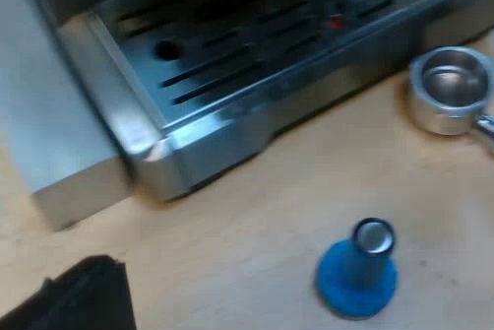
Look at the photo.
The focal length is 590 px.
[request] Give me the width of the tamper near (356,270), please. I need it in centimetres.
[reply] 5.0 cm wide.
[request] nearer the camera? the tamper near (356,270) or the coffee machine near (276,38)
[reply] The tamper is closer.
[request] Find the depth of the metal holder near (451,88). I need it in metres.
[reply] Approximately 0.442 m.
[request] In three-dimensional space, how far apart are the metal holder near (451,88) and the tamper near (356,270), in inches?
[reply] Roughly 6.8 in in a straight line.
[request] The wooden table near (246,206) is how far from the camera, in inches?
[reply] Somewhere near 15.7 in.
